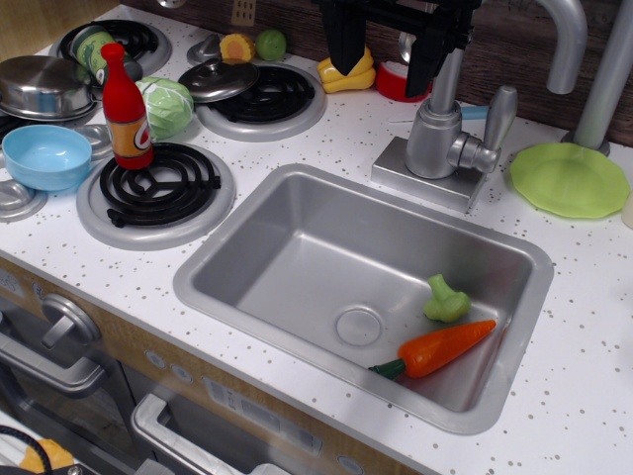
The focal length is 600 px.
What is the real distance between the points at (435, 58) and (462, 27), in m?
0.022
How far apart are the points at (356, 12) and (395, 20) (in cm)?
2.5
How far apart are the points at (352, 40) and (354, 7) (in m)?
0.029
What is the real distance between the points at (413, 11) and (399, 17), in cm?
1.0
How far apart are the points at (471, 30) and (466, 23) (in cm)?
0.8
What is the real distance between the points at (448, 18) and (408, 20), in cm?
2.4
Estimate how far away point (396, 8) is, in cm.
34.9
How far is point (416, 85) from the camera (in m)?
0.364
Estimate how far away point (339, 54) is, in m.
0.379
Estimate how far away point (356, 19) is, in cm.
37.7
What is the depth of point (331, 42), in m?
0.374
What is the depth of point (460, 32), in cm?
33.5
